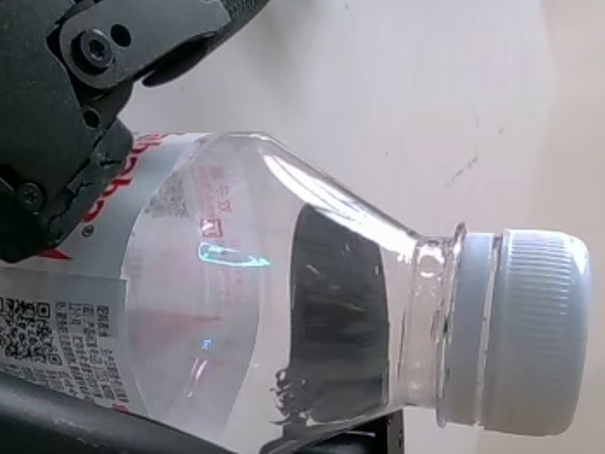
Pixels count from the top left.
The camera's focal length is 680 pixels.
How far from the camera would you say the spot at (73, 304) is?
About 10 centimetres

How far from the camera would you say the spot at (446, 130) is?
About 62 centimetres

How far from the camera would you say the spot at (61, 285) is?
About 10 centimetres

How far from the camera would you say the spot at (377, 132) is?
About 49 centimetres

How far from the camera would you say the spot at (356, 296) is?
About 11 centimetres

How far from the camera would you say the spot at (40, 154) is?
About 8 centimetres

